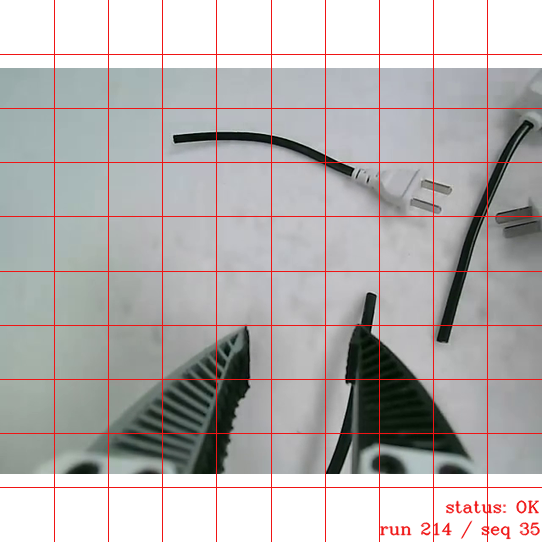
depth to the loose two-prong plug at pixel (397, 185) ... 20.8 centimeters.
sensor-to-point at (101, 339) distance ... 22.5 centimeters.
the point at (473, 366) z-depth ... 17.5 centimeters.
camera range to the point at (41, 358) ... 22.9 centimeters.
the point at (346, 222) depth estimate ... 21.9 centimeters.
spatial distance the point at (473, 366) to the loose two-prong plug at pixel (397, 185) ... 9.8 centimeters.
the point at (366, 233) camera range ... 21.3 centimeters.
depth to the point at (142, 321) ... 22.3 centimeters.
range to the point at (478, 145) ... 21.9 centimeters.
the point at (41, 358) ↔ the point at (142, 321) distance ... 6.7 centimeters.
